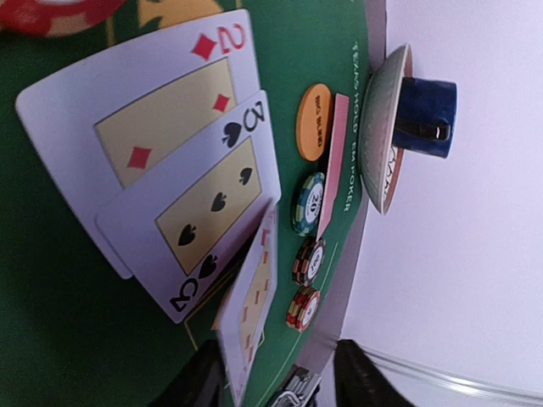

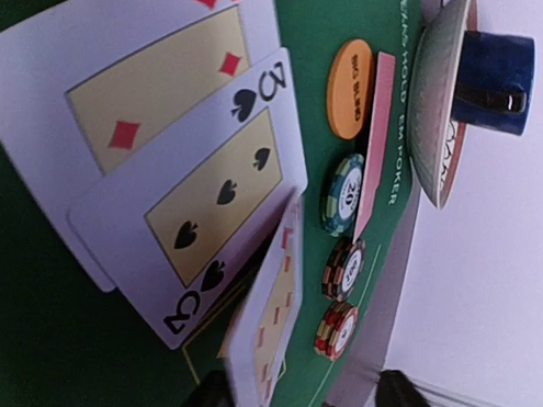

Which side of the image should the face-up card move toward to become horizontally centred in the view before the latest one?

right

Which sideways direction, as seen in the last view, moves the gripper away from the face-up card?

right

